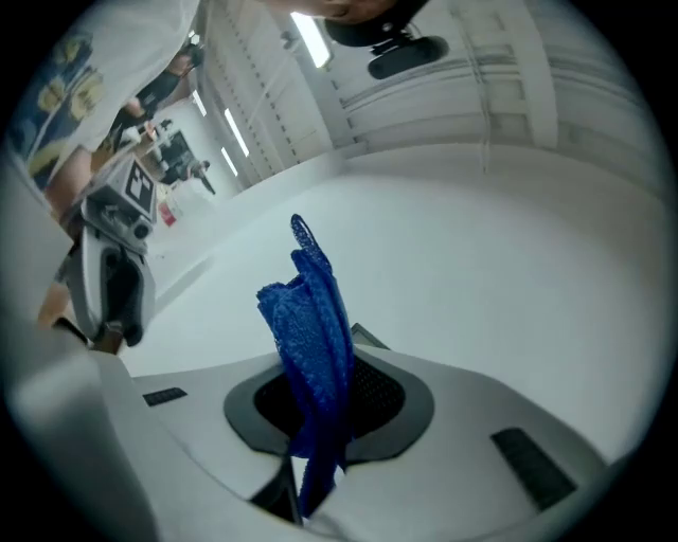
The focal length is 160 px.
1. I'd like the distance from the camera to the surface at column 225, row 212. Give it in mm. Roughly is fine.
~1028 mm.
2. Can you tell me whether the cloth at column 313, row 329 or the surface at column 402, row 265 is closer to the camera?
The cloth at column 313, row 329.
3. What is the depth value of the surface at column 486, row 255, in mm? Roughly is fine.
~268 mm.
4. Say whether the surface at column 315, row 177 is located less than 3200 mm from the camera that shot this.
Yep.
